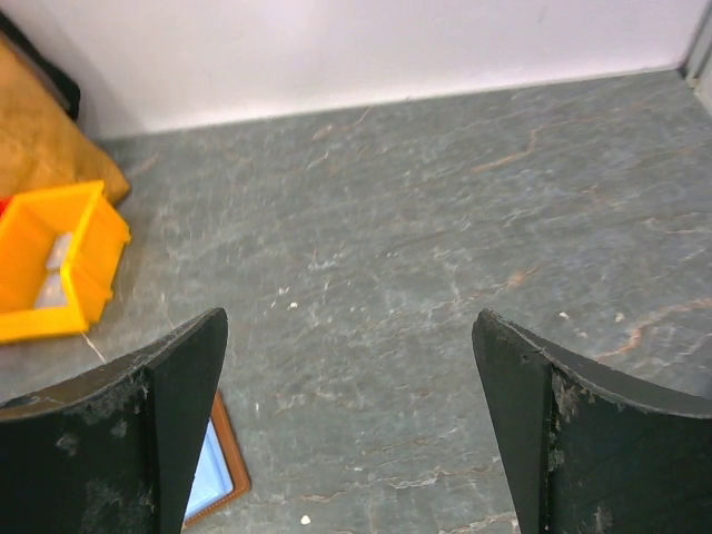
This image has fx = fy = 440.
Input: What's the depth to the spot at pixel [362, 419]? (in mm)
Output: Roughly 380 mm
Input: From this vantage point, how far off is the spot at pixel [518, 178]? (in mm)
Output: Roughly 519 mm
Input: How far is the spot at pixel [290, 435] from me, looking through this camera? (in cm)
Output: Roughly 38.2 cm
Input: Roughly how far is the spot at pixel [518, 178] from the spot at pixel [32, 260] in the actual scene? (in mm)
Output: Roughly 603 mm
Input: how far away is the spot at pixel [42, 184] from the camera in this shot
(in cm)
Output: Roughly 55.4 cm
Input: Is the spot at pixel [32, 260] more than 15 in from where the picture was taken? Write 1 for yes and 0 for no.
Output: 1
